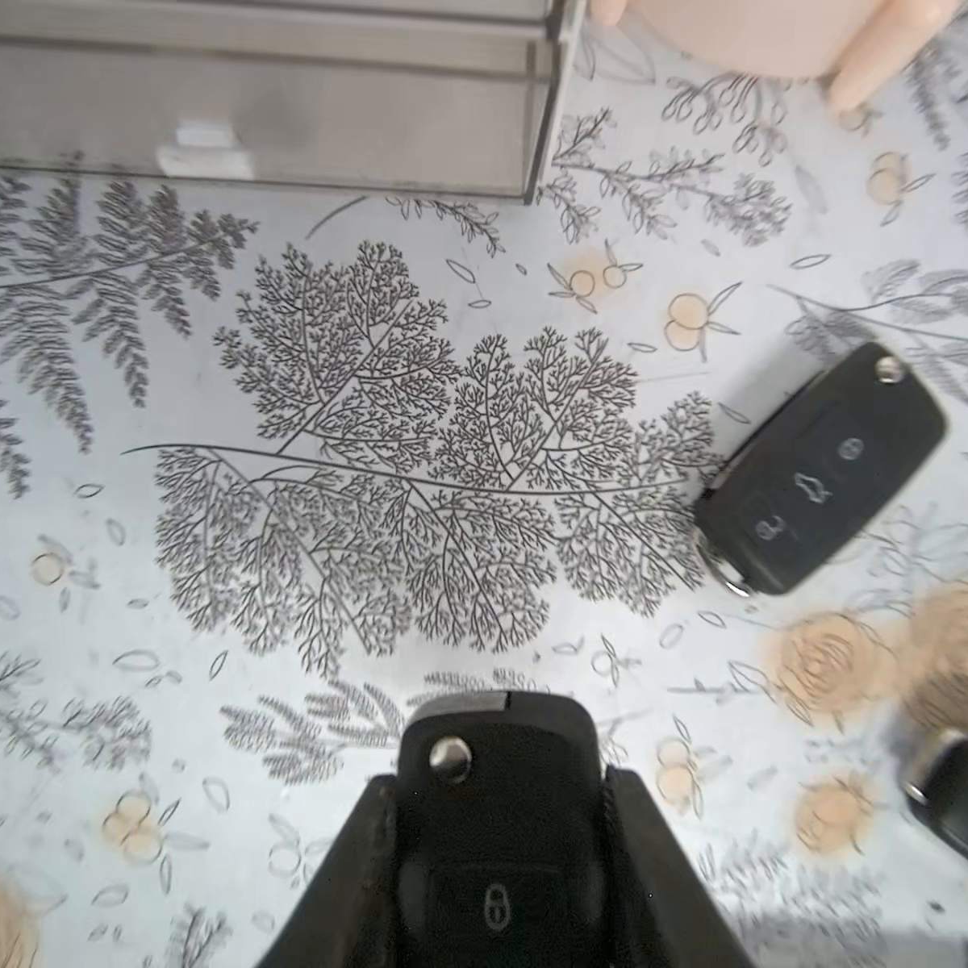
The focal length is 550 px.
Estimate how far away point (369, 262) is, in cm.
14.7
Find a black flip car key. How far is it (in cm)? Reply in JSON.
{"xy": [499, 794], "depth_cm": 7.9}
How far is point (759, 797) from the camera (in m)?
0.152
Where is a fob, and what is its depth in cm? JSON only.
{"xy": [849, 438], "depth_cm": 13.6}
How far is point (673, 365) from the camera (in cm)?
15.1
